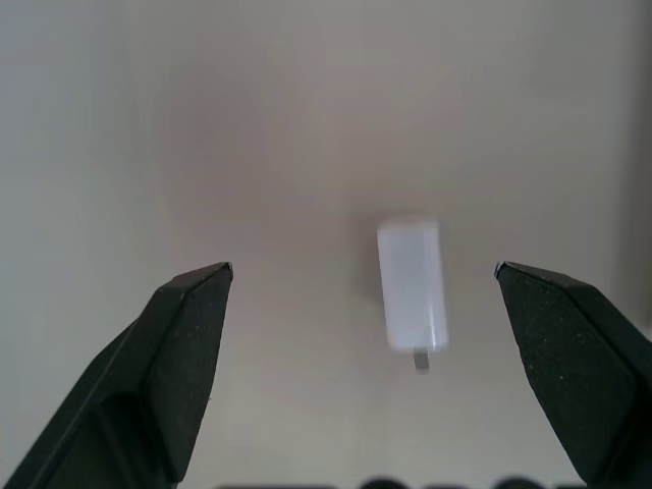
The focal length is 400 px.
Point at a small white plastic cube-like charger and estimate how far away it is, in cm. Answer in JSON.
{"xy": [413, 287], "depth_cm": 14.2}
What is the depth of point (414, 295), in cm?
14.2
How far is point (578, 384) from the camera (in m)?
0.07
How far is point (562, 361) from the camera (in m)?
0.07
